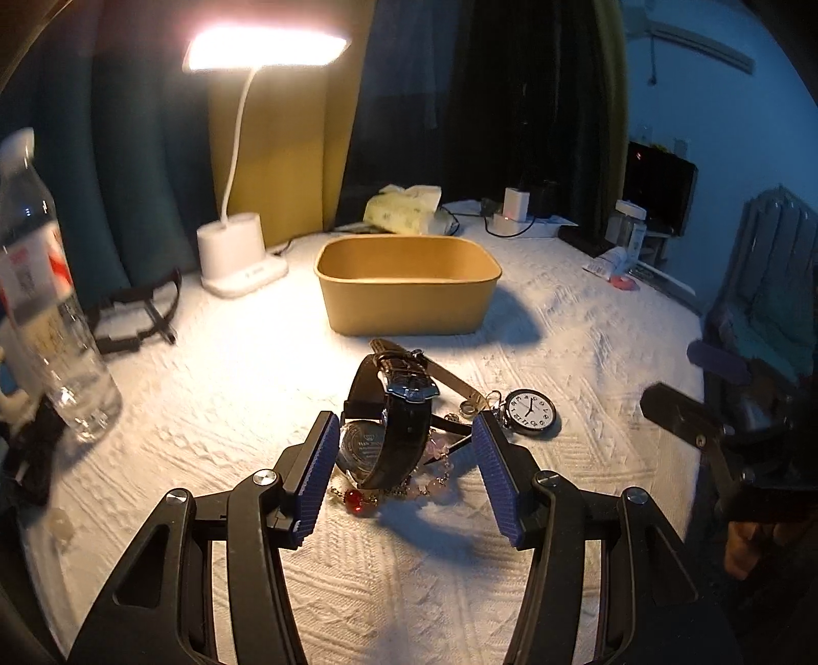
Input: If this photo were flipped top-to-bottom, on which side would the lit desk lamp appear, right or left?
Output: Left.
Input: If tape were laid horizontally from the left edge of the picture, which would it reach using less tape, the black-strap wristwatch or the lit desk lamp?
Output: The lit desk lamp.
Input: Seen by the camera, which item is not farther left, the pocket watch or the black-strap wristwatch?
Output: The pocket watch.
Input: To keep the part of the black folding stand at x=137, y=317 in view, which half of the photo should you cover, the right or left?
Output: Right.
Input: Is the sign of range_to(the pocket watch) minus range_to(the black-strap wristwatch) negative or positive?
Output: Positive.
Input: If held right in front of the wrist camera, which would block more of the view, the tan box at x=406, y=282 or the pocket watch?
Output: The tan box.
